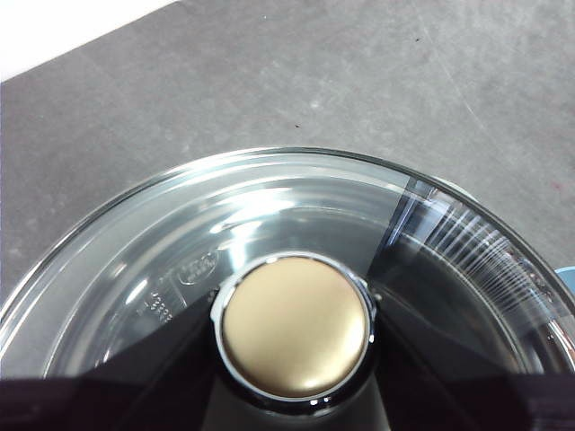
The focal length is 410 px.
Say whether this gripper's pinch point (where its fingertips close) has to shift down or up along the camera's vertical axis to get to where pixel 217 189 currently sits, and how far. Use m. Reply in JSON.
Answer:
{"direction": "up", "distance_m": 0.039}

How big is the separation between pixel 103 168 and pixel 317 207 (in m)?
0.315

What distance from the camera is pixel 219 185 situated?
18.3cm

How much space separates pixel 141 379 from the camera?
7.7cm

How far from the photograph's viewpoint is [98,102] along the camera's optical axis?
1.554 ft

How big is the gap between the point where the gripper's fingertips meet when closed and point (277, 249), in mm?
53

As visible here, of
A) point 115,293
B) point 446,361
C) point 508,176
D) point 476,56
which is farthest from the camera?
point 476,56

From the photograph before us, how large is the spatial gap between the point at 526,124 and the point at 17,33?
60.2cm

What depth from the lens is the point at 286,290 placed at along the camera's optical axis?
101mm

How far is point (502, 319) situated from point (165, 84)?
1.493ft

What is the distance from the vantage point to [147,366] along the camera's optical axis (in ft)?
0.270

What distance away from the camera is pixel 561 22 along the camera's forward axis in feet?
1.872

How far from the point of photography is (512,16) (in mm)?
577

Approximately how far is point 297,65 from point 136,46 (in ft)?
0.699

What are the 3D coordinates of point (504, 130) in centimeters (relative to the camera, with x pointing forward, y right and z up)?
(45.7, 23.4, 9.5)

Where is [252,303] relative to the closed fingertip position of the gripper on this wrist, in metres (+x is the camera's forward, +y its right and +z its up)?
(-0.033, -0.010, 0.006)

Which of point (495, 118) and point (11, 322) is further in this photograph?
point (495, 118)

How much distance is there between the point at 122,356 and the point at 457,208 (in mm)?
140

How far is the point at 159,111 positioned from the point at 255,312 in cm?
42.0

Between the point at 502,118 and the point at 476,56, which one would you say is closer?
the point at 502,118

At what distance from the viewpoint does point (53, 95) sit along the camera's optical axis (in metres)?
0.482

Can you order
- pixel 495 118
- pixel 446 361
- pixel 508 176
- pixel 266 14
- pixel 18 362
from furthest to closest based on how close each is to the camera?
1. pixel 266 14
2. pixel 495 118
3. pixel 508 176
4. pixel 18 362
5. pixel 446 361

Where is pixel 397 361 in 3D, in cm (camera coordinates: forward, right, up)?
(9.7, 2.4, -3.4)

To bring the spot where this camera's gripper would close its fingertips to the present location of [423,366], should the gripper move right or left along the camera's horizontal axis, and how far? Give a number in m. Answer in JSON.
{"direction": "right", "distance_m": 0.026}

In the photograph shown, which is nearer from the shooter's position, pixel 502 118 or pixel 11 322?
pixel 11 322

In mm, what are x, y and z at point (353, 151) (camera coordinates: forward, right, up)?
(440, 64, 70)

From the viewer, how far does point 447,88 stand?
0.494 m
